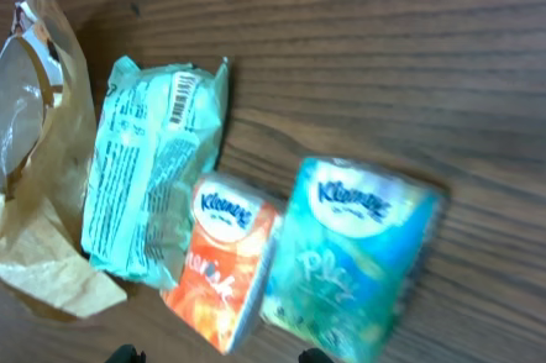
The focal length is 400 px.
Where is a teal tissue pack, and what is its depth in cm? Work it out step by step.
Pixel: (362, 210)
Edge pixels: (280, 238), (410, 283)
Span in pixels = sqrt((410 - 280)^2 + (283 - 238)^2) = 138 px
Physical span ≈ 5.3 cm
Distance from the camera = focal length * physical span / span in pixels = 400 * 5.3 / 138 = 15.4 cm
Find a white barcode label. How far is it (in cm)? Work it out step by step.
Pixel: (183, 82)
Edge pixels: (179, 127), (186, 73)
Span in pixels = sqrt((186 - 179)^2 + (127 - 73)^2) = 54 px
Physical span ≈ 2.7 cm
Distance from the camera = focal length * physical span / span in pixels = 400 * 2.7 / 54 = 20.0 cm
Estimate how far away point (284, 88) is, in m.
0.190
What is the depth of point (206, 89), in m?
0.191
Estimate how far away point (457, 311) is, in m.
0.158
